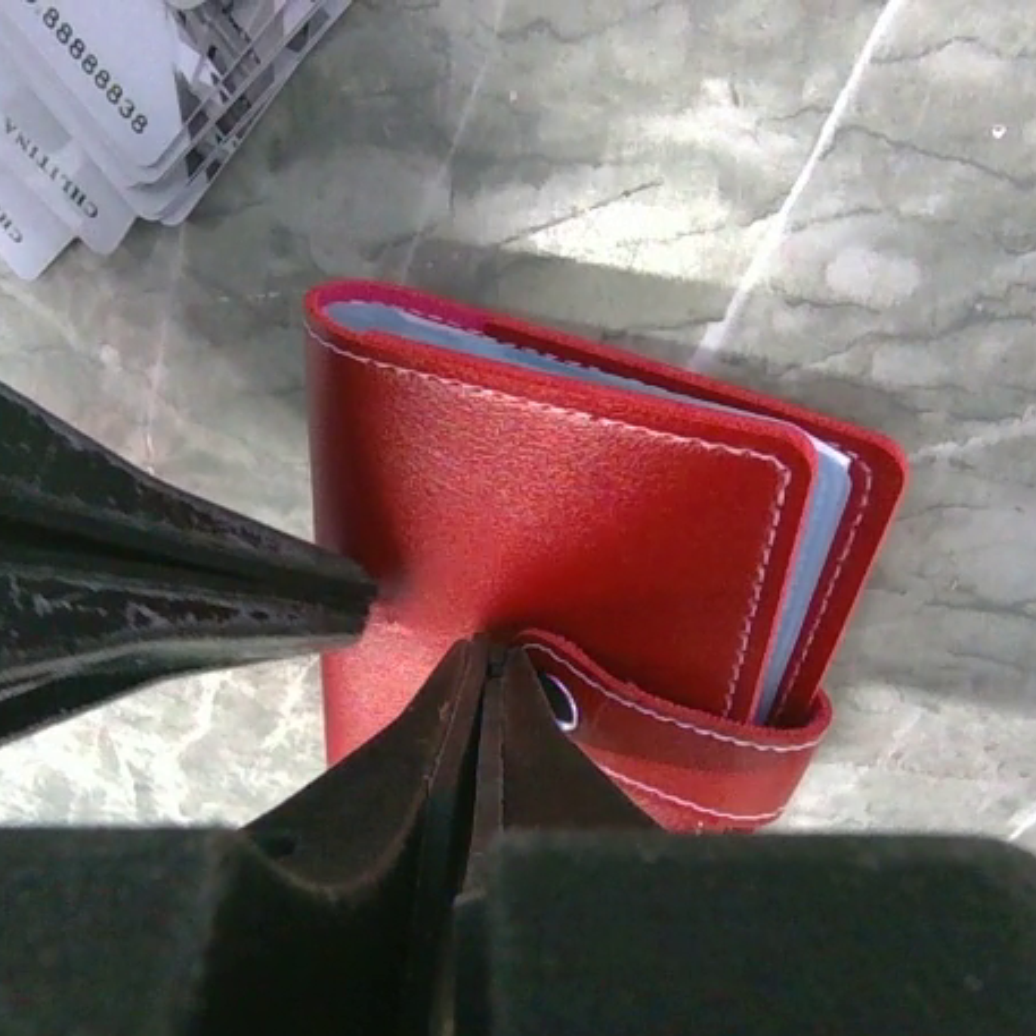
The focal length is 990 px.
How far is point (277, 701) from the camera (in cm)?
20.4
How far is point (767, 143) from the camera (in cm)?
11.0
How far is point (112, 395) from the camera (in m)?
0.173
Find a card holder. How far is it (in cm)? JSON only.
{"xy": [592, 508], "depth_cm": 12.9}
